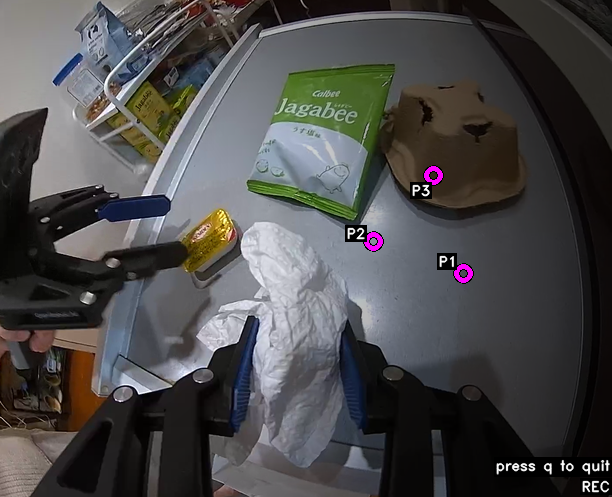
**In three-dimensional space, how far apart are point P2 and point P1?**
59 mm

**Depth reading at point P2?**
161 mm

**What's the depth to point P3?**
144 mm

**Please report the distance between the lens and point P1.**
137 mm

